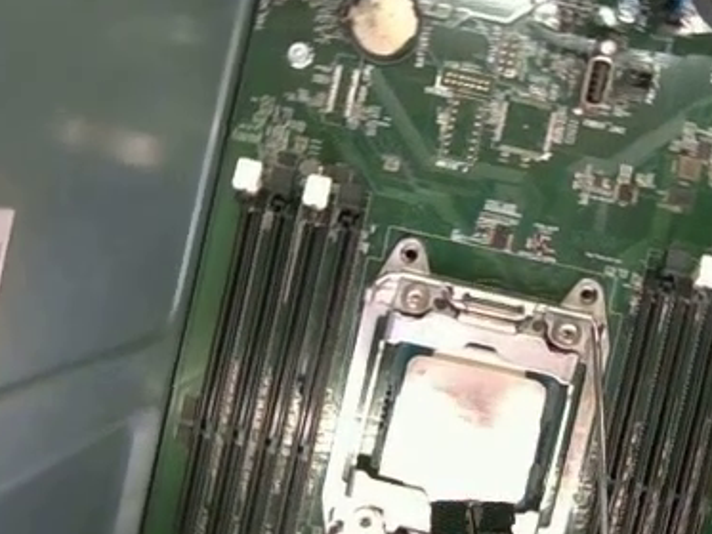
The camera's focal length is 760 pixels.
### Under 7 in from the camera, the point at [403, 44]? Return a boolean.
false

### Tell me the distance between the camera and the point at [48, 430].
about 6.8 in

### How much more distant from the viewpoint is the point at [333, 407] than the point at [8, 382]?
about 3.3 in

### What distance is the point at [203, 246] from the camera at?
about 9.4 in

### The point at [646, 431] is further than the point at [485, 529] by how much?
about 3.1 in

### How far apart, point to point, are the point at [333, 407] and the point at [8, 382]?
about 4.1 in

